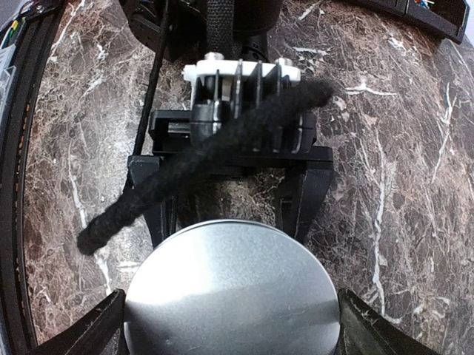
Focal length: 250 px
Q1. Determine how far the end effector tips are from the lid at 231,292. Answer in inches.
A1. 0.5

